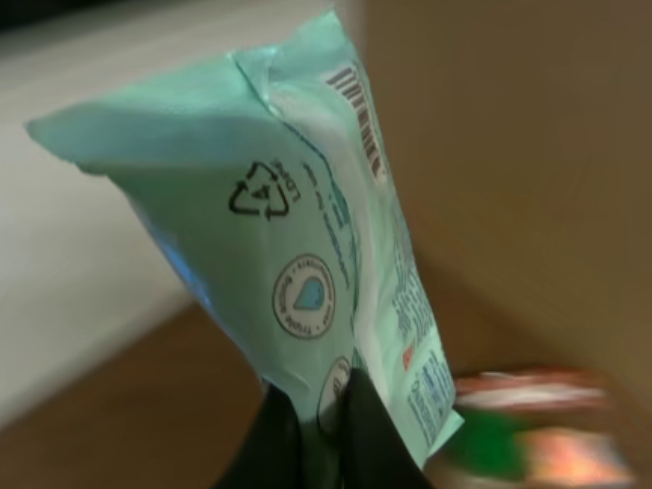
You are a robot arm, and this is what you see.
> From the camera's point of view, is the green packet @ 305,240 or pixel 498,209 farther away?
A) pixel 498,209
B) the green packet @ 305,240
A) pixel 498,209
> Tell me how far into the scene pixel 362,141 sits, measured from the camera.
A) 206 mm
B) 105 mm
B) 105 mm
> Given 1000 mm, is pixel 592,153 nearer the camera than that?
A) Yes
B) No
A) Yes
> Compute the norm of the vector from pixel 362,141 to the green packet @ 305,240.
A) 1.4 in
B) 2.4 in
A) 1.4 in
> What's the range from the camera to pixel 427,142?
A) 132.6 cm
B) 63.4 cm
B) 63.4 cm
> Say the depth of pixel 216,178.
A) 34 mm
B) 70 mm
B) 70 mm
